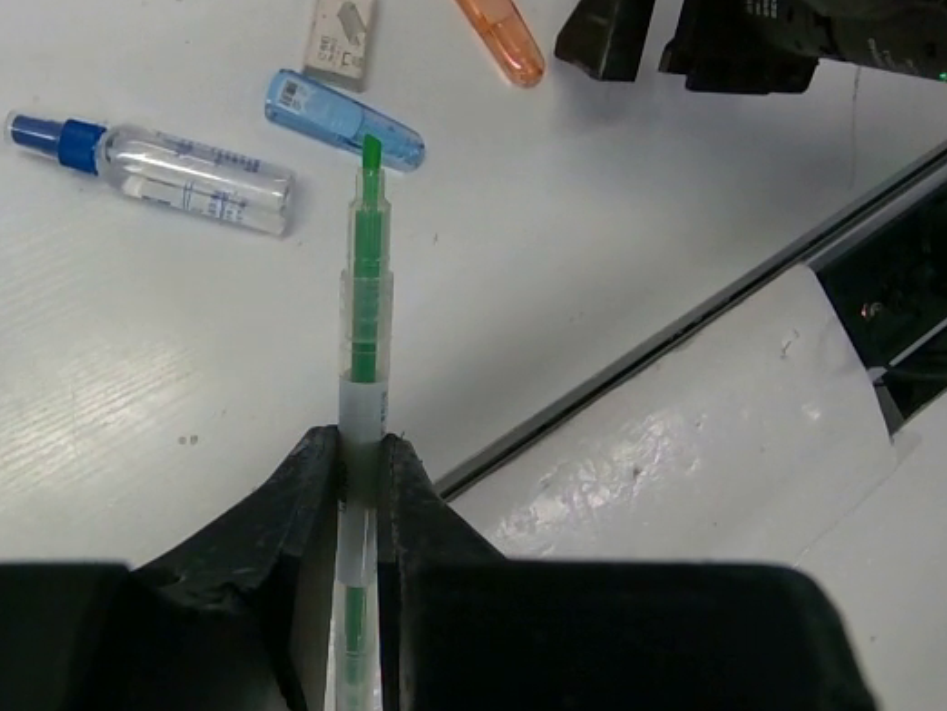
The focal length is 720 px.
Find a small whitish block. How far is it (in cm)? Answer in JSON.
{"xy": [341, 24], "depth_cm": 36.0}
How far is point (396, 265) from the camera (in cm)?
37.4
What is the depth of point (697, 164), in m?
0.424
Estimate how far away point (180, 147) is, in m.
0.331
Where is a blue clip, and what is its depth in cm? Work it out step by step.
Position in the image: (343, 118)
Opposite edges: (268, 91), (426, 151)
Span in pixels = √((426 − 268)² + (151 − 91)²) = 169 px
Actual span ≈ 8.5 cm
Depth = focal length × actual span ÷ span in pixels = 720 × 8.5 ÷ 169 = 36.2 cm
